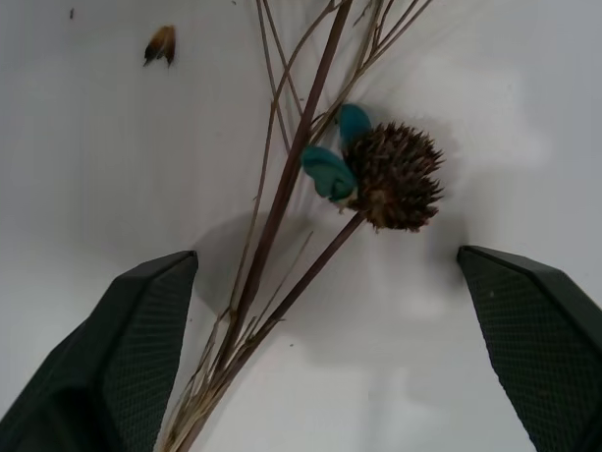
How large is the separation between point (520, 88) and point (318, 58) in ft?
0.184

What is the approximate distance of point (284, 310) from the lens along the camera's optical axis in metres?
0.104

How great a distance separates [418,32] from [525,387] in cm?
8.8

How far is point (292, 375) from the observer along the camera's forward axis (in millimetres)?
112

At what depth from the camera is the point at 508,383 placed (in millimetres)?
82

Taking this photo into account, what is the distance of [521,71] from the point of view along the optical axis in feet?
0.343

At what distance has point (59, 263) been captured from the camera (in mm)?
104

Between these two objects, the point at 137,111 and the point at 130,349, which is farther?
the point at 137,111

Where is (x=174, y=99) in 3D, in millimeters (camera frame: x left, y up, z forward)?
(34, 34, 103)

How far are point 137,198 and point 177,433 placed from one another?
63 mm

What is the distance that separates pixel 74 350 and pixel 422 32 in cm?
10.7

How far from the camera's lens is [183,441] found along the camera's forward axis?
0.102m

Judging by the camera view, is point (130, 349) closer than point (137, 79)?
Yes

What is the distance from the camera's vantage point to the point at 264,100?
4.07 inches

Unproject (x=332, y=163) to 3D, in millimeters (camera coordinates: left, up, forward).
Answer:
(-8, 15, 94)

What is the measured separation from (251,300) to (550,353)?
0.067 meters

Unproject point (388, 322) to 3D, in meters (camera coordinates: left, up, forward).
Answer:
(-0.025, -0.028, 0.112)

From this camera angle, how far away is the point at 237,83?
0.104 meters

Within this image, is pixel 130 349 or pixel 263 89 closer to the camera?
pixel 130 349

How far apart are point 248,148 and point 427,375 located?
0.083m

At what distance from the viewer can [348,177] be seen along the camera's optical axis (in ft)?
0.308
